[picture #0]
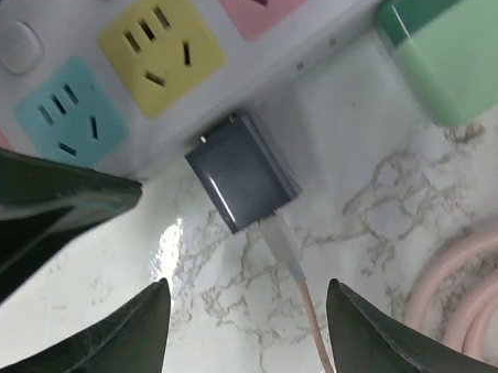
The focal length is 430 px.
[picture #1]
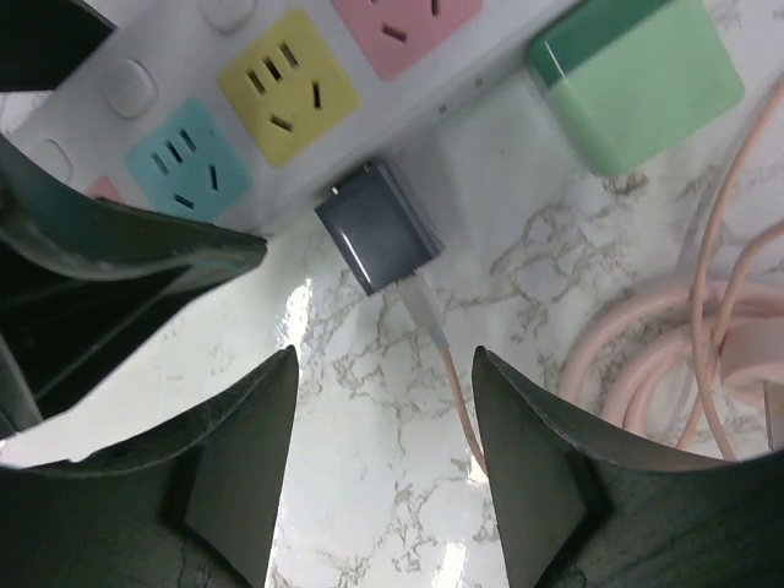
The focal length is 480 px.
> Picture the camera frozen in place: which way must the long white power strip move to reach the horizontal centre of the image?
right
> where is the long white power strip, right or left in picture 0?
left
